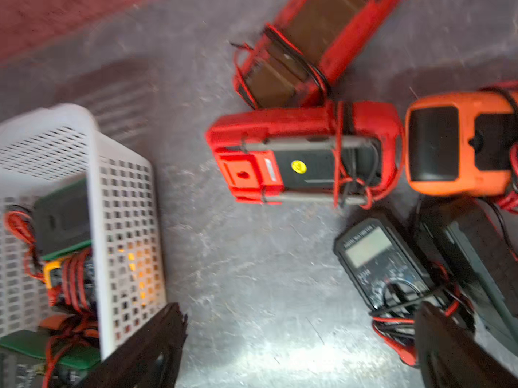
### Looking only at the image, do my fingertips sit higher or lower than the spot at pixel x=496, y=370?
higher

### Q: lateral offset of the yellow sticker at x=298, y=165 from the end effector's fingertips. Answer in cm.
right by 0.1

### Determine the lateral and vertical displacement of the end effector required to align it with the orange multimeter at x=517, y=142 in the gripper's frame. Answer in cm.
right by 16.2, then up by 3.0

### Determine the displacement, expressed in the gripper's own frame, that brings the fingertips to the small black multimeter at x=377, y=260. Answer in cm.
right by 7.1, then down by 6.9, then forward by 10.1

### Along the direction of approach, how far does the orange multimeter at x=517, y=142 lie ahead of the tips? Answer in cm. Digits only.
11.0

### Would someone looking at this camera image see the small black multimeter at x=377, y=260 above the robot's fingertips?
yes

